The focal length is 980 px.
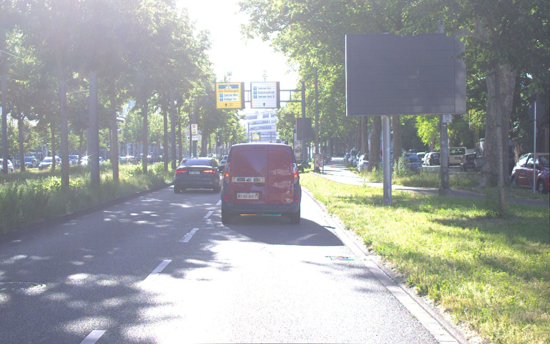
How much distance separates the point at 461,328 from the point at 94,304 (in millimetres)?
3768

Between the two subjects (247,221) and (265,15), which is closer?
(247,221)

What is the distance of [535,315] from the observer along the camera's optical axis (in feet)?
28.6

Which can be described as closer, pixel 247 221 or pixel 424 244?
pixel 424 244

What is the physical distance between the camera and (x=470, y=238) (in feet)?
51.8

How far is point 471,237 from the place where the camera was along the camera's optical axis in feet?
52.0

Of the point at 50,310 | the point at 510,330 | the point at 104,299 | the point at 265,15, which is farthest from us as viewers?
the point at 265,15

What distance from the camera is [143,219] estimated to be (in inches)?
901

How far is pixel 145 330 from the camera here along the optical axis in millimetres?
8710

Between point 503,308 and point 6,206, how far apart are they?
11.6 meters

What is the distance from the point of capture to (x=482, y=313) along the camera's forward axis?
28.4 feet

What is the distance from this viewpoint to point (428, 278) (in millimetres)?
11090

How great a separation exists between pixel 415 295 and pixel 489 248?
13.0ft

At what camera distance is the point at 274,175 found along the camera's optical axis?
20571mm

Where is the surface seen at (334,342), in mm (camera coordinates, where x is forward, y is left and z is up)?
(8184, -512, -1440)

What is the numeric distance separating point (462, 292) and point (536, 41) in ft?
37.2

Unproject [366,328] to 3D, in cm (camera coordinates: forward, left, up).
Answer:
(891, -84, -144)

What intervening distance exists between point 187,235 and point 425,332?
1054 centimetres

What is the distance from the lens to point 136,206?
28.0 m

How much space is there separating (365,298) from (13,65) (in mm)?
52376

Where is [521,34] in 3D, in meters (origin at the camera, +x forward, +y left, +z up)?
(19.59, -4.96, 2.65)

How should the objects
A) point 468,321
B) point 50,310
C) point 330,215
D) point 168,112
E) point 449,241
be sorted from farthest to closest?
1. point 168,112
2. point 330,215
3. point 449,241
4. point 50,310
5. point 468,321

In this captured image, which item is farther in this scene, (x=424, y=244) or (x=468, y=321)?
(x=424, y=244)
